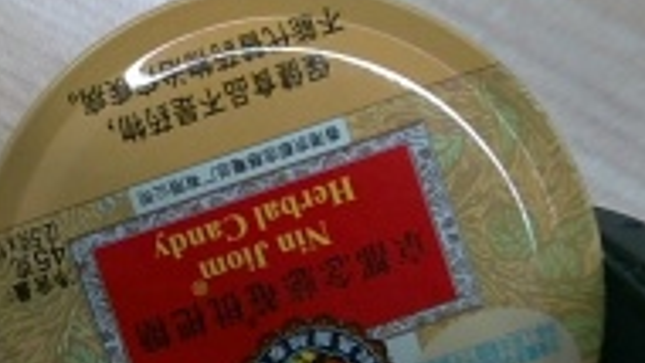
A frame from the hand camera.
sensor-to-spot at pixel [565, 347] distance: 7.7 centimeters
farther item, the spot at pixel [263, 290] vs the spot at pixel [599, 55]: the spot at pixel [599, 55]
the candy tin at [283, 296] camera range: 7.2 centimeters
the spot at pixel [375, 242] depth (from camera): 7.4 centimeters
